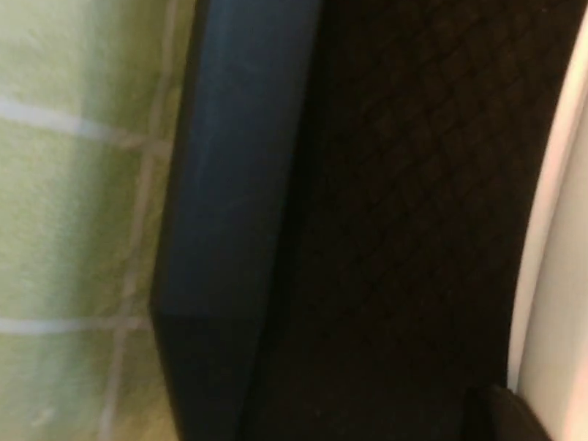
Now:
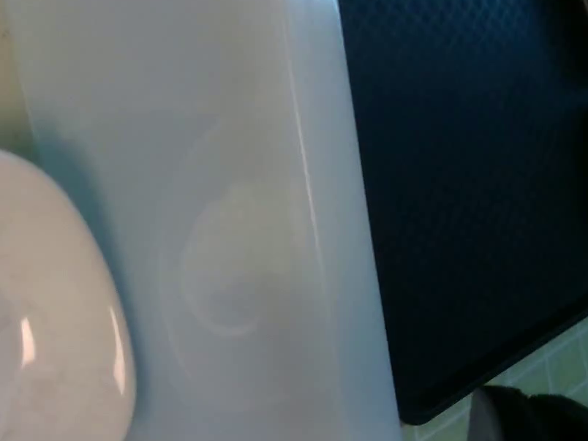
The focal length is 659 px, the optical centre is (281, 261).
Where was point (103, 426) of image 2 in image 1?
out of view
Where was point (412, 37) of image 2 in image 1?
out of view
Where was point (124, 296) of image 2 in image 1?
out of view
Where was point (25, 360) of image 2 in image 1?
out of view
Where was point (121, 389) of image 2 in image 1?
out of view
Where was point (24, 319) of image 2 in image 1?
out of view
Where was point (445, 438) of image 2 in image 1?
out of view
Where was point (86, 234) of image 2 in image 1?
out of view
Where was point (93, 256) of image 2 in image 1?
out of view
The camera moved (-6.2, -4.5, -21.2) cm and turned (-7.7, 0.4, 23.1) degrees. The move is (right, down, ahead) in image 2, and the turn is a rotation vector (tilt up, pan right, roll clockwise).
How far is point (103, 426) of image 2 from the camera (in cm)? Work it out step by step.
Match in image 1: out of view, so can't triangulate
Depth by eye ≈ 22.5 cm
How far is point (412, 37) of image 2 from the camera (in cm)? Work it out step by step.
Match in image 1: out of view, so can't triangulate
Depth by eye ≈ 39.0 cm
